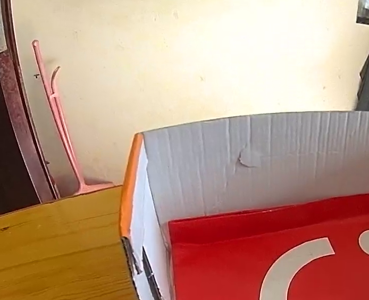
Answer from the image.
the open cardboard box at (x=298, y=156) / pixel (x=2, y=149) distance: 82.1 cm
depth of the open cardboard box at (x=298, y=156): 24.2 cm
lens-to-pixel (x=328, y=197) distance: 25.6 cm
camera-to-pixel (x=3, y=233) distance: 33.8 cm
depth margin pixel (x=2, y=149) over pixel (x=191, y=205): 55.6 cm
camera-to-pixel (x=47, y=133) distance: 120.0 cm
pixel (x=225, y=222) z-depth: 25.5 cm
depth reading for pixel (x=143, y=100): 119.5 cm
